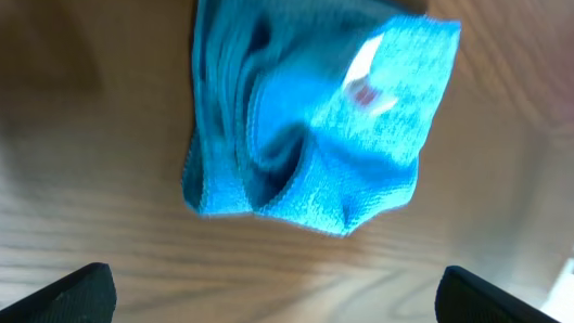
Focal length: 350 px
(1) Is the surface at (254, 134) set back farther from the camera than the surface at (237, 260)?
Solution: No.
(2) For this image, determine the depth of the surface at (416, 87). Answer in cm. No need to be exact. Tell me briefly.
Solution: Close to 19 centimeters.
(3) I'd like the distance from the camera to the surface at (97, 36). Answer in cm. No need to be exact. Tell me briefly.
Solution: 12 centimeters.
